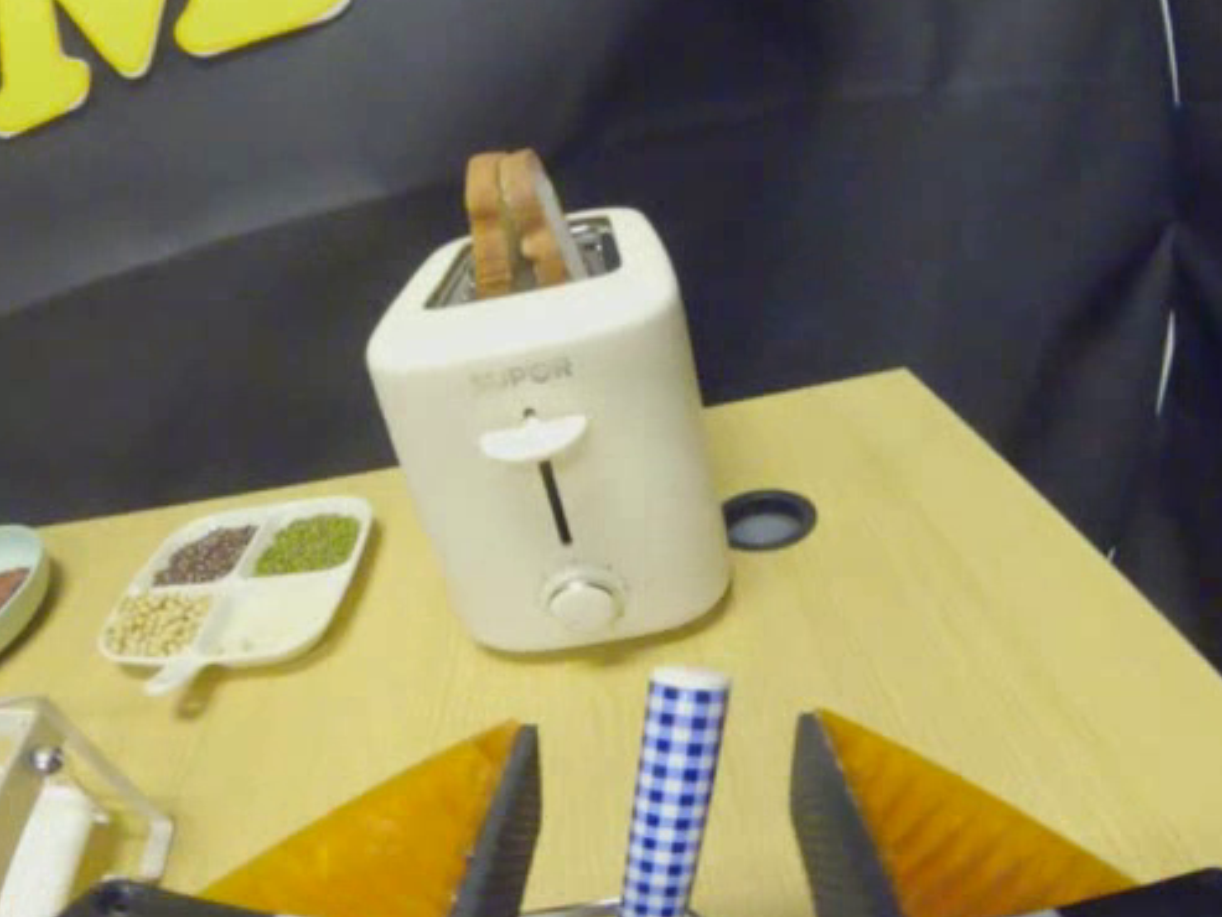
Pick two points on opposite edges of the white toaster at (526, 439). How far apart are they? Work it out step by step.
Actual size ≈ 11.2 cm
Endpoints: (401, 465), (700, 405)
Size in pixels = √((700 - 401)² + (465 - 405)²) = 305 px
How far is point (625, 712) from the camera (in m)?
0.300
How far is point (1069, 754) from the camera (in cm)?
23.0
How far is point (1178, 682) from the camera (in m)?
0.244
